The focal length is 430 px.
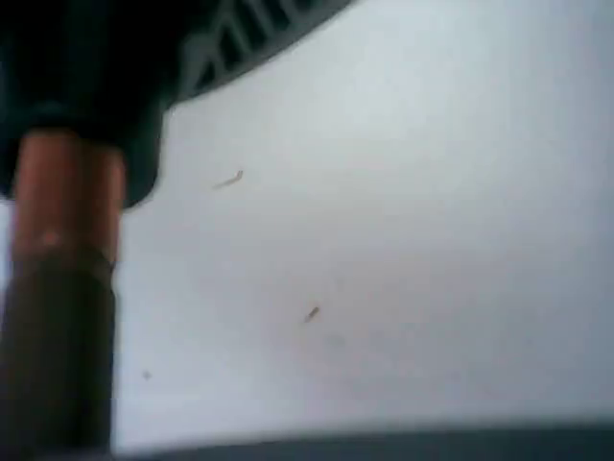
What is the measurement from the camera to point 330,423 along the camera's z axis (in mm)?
212

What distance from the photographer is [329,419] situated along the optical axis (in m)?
0.212

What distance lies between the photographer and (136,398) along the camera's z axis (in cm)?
21.7

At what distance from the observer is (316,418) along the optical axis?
0.213 m

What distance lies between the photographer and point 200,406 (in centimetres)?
21.5

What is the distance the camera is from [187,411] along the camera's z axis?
215mm

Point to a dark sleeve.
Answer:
[57, 356]

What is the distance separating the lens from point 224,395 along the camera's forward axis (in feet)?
0.704

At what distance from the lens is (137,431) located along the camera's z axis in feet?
0.710
